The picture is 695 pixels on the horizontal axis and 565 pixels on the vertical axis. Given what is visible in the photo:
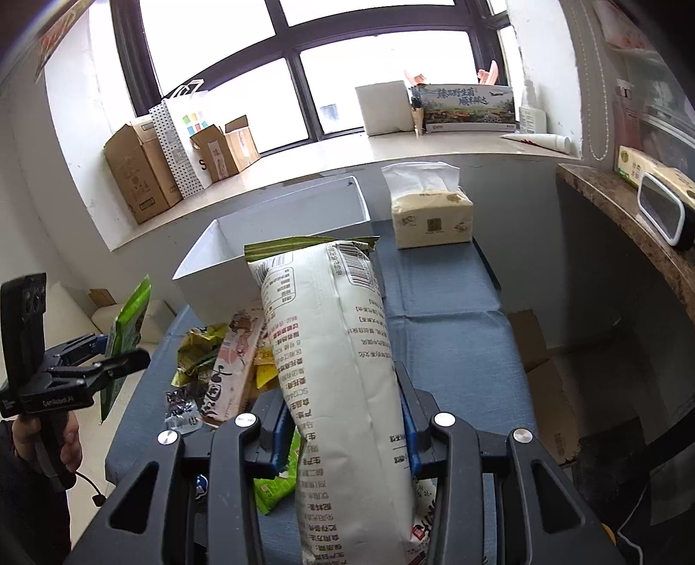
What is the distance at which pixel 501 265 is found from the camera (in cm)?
58.1

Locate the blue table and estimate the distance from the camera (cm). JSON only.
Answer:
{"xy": [456, 347], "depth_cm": 28.3}

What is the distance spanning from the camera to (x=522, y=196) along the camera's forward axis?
453 mm

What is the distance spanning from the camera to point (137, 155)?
62.9 centimetres

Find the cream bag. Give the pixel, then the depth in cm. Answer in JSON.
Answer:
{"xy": [342, 379], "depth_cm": 8.0}

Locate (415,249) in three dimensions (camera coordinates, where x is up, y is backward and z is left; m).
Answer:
(0.087, -0.441, -0.124)

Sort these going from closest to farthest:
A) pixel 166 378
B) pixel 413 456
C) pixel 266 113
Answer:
pixel 413 456 → pixel 166 378 → pixel 266 113

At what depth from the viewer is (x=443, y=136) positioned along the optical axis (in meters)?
0.579

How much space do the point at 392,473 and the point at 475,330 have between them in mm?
268

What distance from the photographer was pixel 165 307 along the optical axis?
84.0 cm

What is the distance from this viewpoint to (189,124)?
27.78 inches

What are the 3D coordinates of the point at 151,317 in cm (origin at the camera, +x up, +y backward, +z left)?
(-6.2, -78.5, 68.8)

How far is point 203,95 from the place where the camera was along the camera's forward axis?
744 millimetres

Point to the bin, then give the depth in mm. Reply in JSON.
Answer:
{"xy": [289, 214], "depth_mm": 485}

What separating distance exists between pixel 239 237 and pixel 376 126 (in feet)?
1.882

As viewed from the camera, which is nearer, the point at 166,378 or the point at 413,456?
the point at 413,456

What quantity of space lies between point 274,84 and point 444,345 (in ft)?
3.660

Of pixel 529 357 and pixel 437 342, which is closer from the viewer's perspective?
pixel 437 342

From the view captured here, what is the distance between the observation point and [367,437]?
0.070 m

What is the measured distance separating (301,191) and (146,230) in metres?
0.597
